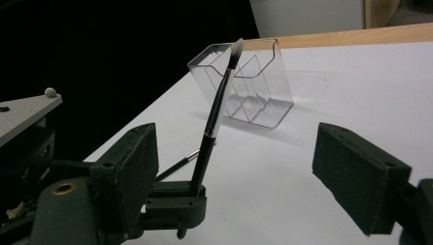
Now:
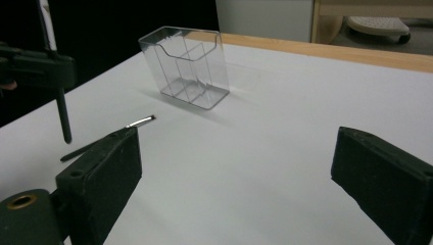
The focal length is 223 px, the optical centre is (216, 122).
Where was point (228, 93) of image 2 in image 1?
[292, 105]
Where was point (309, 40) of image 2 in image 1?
[363, 24]
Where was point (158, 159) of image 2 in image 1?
[226, 193]
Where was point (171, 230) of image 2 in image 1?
out of view
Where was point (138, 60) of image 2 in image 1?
[186, 82]
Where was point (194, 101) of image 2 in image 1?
[255, 120]
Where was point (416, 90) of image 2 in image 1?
out of view
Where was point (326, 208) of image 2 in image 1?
out of view
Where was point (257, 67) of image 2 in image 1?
[321, 69]
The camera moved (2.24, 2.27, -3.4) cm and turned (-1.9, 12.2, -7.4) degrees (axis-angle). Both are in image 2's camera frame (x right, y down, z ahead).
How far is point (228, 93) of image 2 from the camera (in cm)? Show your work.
In image 1: (292, 105)
Lens distortion: small
With the camera's turn undone = (292, 105) rotated by (1.9, -12.2, 7.4) degrees = (244, 105)
Shift in x = 244 - 228 = 16 px
Pixels from centre = 244 - 216 = 28 px
Depth = (focal length * move right - pixels from centre * move ahead) / shift = (223 * 2.24 - 28 * (-3.4)) / 16 = (499.52 - (-95.2)) / 16 = 594.72 / 16 = 37.2 cm
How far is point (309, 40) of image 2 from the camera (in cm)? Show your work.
In image 1: (363, 24)
Lens distortion: small
With the camera's turn undone = (363, 24) rotated by (1.9, -12.2, 7.4) degrees = (314, 42)
Shift in x = 314 - 309 = 5 px, too small to triangulate
Depth: about 143.5 cm
